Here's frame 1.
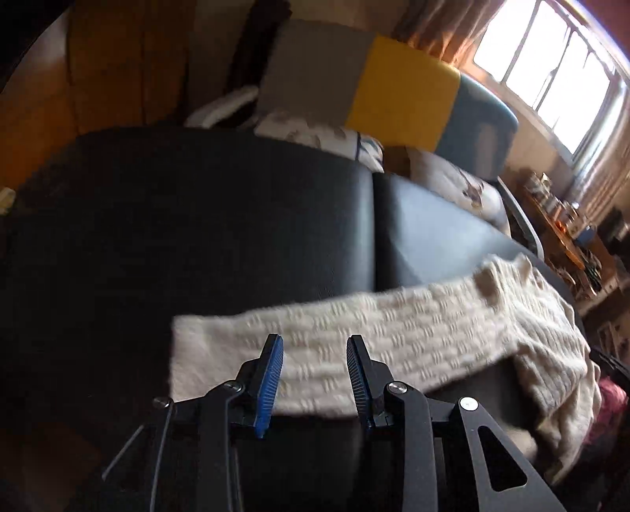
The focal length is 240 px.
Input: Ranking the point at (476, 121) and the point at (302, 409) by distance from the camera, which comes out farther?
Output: The point at (476, 121).
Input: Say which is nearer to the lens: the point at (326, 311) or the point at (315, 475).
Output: The point at (315, 475).
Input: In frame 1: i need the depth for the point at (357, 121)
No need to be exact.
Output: 0.74m.
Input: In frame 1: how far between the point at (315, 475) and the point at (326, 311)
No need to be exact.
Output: 0.14m.
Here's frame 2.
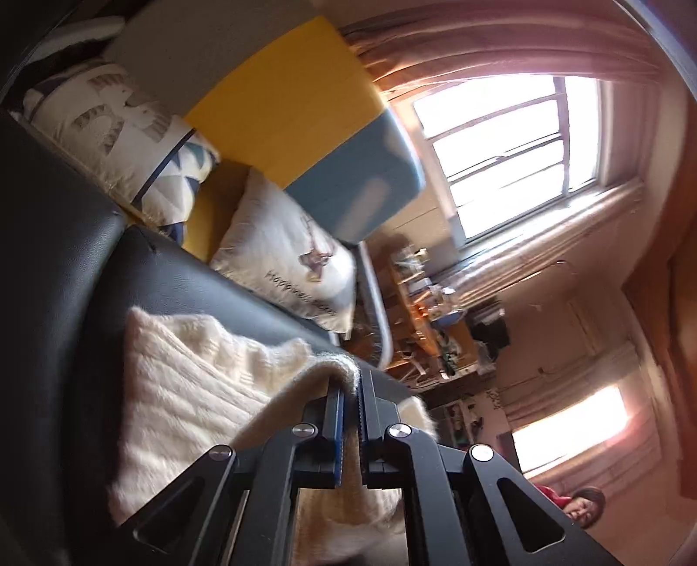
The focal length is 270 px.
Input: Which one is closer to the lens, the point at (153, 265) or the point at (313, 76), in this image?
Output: The point at (153, 265).
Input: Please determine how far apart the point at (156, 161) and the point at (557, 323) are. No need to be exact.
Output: 3.09m.
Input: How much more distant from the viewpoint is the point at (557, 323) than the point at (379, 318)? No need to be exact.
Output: 1.35m.
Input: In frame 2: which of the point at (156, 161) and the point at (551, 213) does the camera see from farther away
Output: The point at (551, 213).
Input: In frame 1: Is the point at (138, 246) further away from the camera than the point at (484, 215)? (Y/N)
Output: N.
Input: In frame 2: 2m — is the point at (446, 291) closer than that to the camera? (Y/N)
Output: Y.
